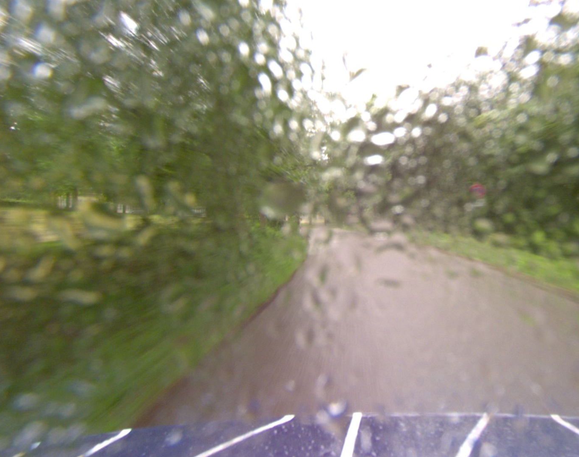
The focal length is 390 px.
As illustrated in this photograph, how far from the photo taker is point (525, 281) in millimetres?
8885

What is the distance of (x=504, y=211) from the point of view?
22868 mm

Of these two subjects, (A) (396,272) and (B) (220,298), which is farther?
(A) (396,272)

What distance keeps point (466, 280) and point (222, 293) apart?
20.0 ft

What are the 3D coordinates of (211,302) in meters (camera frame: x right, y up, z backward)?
(-1.59, -1.60, -8.83)

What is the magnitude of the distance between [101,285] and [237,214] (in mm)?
6853

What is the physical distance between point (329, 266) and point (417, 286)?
14.2 feet

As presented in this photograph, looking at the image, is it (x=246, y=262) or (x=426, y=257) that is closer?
(x=246, y=262)

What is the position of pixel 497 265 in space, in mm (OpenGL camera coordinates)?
(6426, -1164, -10940)

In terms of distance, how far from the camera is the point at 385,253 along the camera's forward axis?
16.4m

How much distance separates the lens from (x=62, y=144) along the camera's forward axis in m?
10.6

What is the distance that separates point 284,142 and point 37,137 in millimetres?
51269

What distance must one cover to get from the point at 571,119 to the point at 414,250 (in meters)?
8.64

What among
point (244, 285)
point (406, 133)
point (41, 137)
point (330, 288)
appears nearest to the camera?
point (330, 288)

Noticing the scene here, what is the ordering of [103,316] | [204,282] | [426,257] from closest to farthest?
[103,316] < [204,282] < [426,257]

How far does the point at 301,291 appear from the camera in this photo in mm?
8951

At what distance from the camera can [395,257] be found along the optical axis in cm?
1504

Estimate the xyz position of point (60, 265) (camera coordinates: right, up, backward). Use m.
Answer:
(-5.18, -0.85, -10.16)

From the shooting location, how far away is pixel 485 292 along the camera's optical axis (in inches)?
310

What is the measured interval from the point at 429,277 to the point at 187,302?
19.7 ft

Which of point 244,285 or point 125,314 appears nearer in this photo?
point 125,314

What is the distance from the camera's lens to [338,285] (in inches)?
366

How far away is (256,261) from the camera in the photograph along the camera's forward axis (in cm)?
1361
